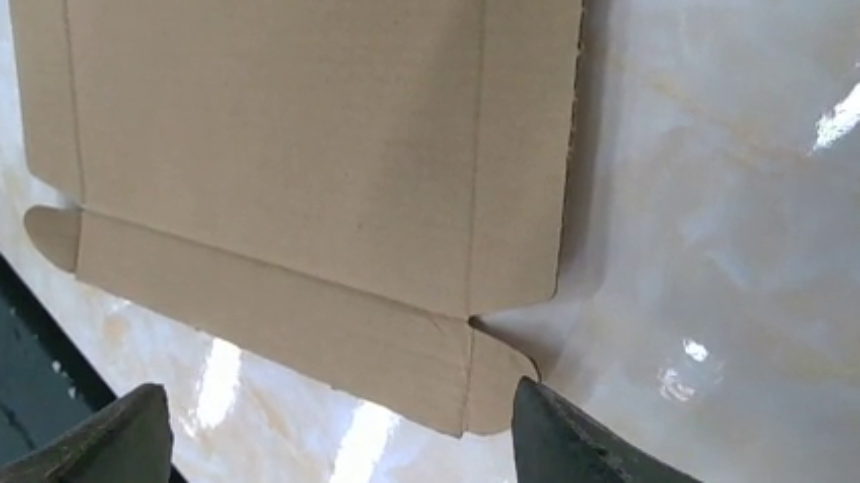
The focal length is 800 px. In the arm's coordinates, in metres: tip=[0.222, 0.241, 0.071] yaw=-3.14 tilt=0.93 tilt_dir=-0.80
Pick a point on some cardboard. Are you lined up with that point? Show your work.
Cardboard: at (297, 9)
Spot straight below the gripper: (518, 328)
Error right in the image ≈ -0.074 m
Error up in the image ≈ 0.077 m
Image right, in the arm's axes = (cos(yaw), sin(yaw)) = (cos(-3.14), sin(-3.14)) = (-1.000, -0.002)
Image up, in the arm's axes = (-sin(yaw), cos(yaw)) = (0.002, -1.000)
Move = error right × image right + error up × image up = -0.074 × (-1.000, -0.002) + 0.077 × (0.002, -1.000) = (0.074, -0.077) m
Goal = tip + move = (0.222, 0.241) + (0.074, -0.077) = (0.296, 0.164) m
Distance to move = √(0.074² + (-0.077)²) = 0.107 m
Lined up (within 0.02 m)? 0.107 ≥ 0.02, so no
